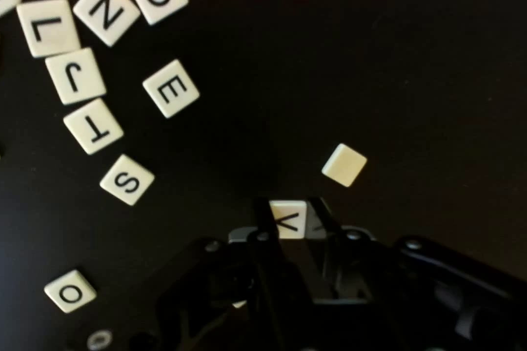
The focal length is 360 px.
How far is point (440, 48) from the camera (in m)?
0.183
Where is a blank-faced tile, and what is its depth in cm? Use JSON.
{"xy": [345, 165], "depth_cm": 19.7}
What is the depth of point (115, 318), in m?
0.089
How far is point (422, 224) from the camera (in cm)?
22.6
